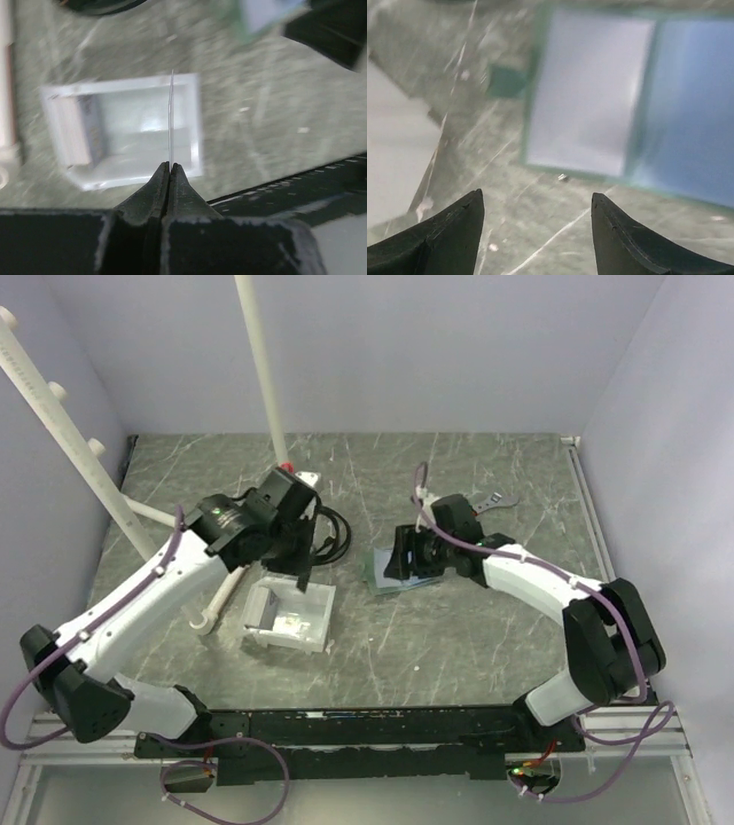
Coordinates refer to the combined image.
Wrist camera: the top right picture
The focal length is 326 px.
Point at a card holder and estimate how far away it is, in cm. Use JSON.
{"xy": [674, 107], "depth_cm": 17.9}
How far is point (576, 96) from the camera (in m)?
0.20
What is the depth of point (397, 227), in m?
0.33
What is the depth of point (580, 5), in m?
0.20
